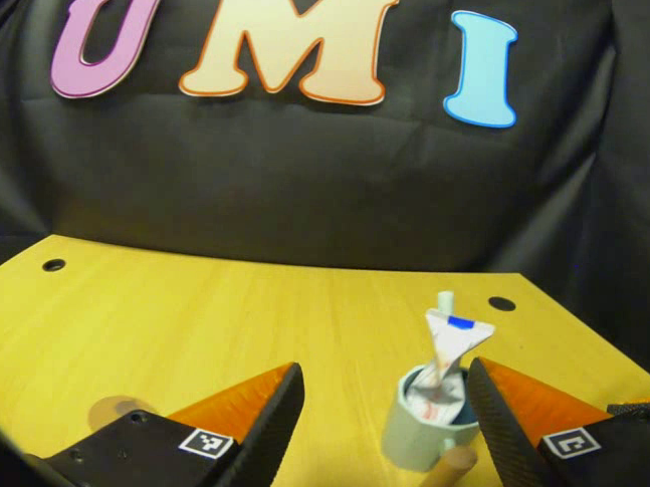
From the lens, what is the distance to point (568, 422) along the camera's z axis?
6.8 cm

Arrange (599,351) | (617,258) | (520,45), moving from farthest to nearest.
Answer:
(617,258), (520,45), (599,351)

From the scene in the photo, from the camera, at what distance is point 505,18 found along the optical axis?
42.2cm

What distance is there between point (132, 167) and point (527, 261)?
2.873 feet

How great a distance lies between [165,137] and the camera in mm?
487

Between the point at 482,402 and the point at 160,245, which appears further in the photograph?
the point at 160,245

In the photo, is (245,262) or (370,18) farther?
(245,262)

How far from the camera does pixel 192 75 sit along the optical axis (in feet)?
1.44

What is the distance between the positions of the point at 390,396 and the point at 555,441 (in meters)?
0.29

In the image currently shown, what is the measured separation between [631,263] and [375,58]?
0.73 metres

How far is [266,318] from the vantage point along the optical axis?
0.46 metres

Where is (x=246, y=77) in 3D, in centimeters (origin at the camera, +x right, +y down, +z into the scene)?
(-14.3, -30.1, 45.4)

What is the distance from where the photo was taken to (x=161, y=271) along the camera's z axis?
0.55 metres

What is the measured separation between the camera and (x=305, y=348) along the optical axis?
1.311 ft

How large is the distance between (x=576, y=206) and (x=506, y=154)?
268 millimetres

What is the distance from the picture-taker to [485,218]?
60.7 centimetres

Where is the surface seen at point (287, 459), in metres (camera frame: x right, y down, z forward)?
(-0.047, 0.222, 0.231)

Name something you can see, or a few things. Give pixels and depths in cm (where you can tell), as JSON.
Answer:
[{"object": "round brownish coaster", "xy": [109, 412]}, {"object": "pale toothbrush", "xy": [445, 301]}, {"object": "yellow wooden desktop", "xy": [199, 313], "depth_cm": 44.7}, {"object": "crumpled white toothpaste tube", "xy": [453, 348]}, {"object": "pale blue-grey cup", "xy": [415, 439], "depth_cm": 19.4}, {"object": "wooden handle", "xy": [448, 472]}]
